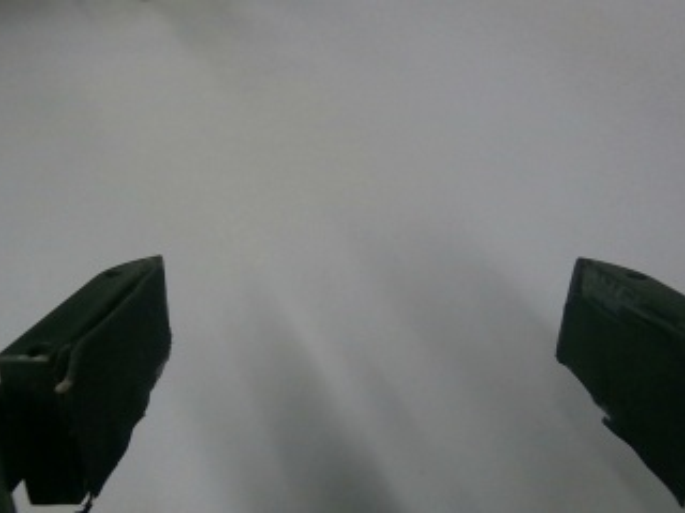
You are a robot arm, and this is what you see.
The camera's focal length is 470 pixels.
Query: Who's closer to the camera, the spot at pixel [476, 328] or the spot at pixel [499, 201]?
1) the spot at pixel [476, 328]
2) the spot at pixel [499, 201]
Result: 1
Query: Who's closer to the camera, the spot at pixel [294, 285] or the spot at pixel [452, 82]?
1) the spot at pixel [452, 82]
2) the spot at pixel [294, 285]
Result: 2
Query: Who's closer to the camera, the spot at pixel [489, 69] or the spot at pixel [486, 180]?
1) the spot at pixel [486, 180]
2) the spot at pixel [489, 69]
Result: 1
